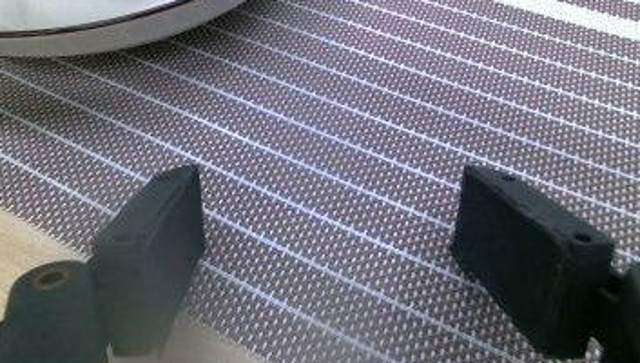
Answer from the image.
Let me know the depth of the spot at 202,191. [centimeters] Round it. Roughly 11 cm.
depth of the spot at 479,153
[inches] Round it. Around 5 in.
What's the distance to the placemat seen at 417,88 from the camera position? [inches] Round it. I'd say 5 in.
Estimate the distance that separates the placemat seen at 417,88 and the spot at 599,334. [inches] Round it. I'd say 4 in.
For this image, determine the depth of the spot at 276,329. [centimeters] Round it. I'd say 10 cm.
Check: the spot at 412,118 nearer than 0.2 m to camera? Yes
